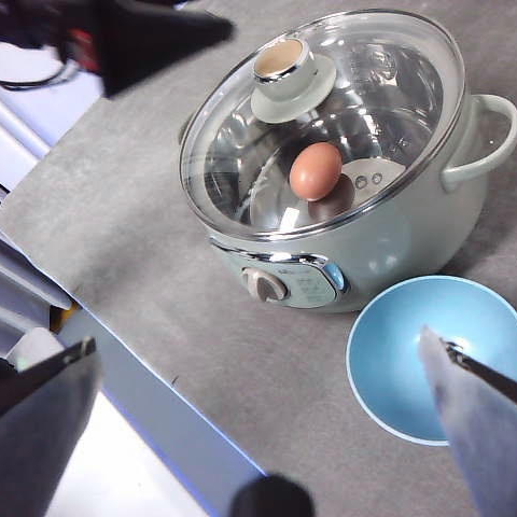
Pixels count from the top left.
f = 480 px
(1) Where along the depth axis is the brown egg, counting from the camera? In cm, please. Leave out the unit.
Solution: 42.9
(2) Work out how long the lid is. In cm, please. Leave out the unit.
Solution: 23.4
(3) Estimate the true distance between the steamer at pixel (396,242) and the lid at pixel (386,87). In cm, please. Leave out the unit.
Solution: 15.8
